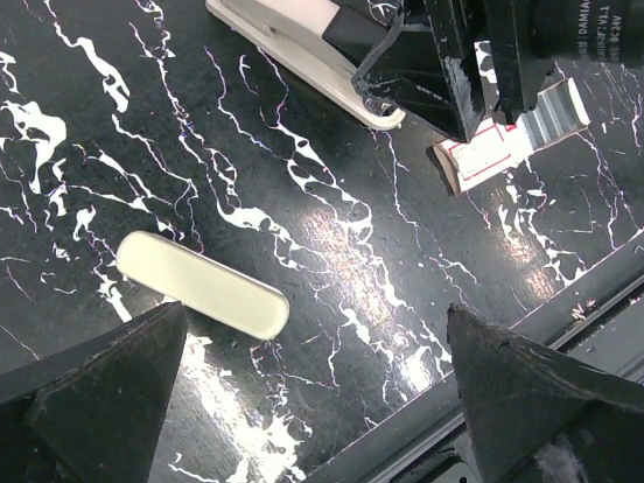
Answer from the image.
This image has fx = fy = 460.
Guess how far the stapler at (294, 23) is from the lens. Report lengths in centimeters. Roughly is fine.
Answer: It's 27 centimeters away.
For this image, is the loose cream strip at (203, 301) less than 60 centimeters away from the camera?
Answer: yes
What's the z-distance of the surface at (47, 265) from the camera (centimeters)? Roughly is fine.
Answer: The camera is 28 centimeters from the surface at (47, 265).
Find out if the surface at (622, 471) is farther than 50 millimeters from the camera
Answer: yes
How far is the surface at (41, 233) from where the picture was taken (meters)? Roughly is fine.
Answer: Maybe 0.28 meters.
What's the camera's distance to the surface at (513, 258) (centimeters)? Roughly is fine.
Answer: 35 centimeters, roughly.
